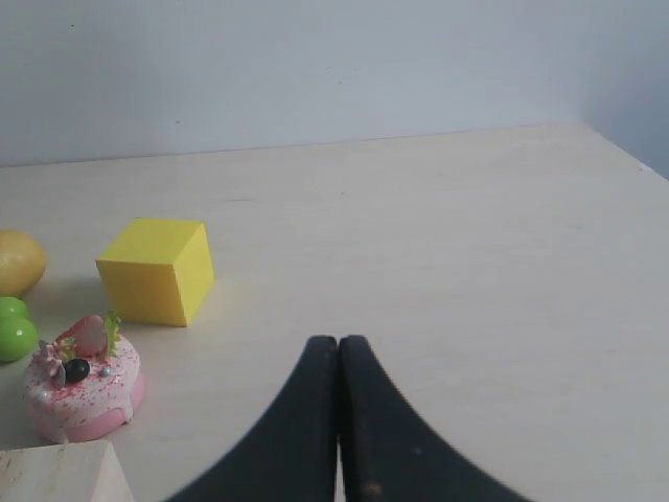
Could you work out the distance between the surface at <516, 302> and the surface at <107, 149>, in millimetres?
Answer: 524 millimetres
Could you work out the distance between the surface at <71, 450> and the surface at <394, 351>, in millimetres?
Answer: 206 millimetres
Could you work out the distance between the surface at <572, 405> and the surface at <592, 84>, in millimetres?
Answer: 515 millimetres
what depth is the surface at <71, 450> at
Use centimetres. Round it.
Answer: 24 centimetres
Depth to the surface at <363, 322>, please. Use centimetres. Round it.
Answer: 39 centimetres
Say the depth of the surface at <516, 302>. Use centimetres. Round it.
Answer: 40 centimetres
